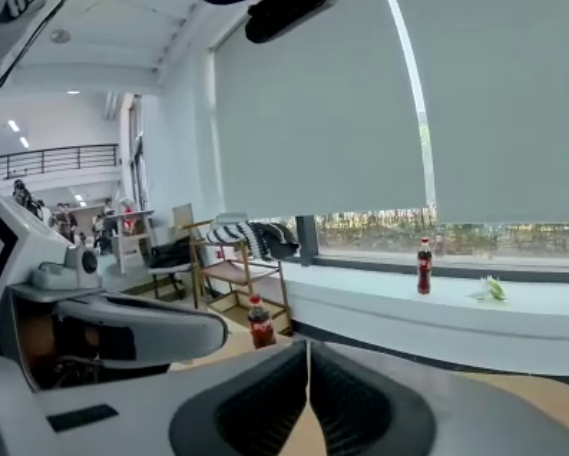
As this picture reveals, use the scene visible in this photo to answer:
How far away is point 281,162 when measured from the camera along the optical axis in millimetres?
1493

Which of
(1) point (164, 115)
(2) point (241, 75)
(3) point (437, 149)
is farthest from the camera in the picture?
(1) point (164, 115)

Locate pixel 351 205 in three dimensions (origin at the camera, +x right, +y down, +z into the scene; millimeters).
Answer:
(376, -126, 1171)

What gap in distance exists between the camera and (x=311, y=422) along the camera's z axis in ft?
1.000

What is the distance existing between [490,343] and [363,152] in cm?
106.9

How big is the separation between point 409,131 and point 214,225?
3.797 ft

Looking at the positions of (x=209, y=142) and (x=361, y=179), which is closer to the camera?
(x=361, y=179)

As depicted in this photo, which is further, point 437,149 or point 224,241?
point 224,241

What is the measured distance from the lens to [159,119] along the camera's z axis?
273.7cm

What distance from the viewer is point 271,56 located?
1.392 m

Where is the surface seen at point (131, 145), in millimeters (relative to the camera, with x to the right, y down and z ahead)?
(-5040, -2679, 6160)

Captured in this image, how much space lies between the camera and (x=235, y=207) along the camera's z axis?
1.998m

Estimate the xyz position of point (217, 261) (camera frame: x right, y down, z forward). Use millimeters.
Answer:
(-668, 330, 2099)

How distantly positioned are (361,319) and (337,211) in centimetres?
61.6

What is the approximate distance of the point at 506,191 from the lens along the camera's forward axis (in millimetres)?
626

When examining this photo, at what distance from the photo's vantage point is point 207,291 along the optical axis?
2.285 metres

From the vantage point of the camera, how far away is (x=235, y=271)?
1472 mm

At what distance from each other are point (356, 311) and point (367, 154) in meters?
0.823

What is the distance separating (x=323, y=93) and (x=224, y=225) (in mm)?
970

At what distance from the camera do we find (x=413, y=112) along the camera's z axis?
2.775 feet

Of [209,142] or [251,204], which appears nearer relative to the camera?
[251,204]

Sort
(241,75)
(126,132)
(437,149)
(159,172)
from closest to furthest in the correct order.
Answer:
(437,149), (241,75), (159,172), (126,132)

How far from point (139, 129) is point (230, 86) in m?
5.005
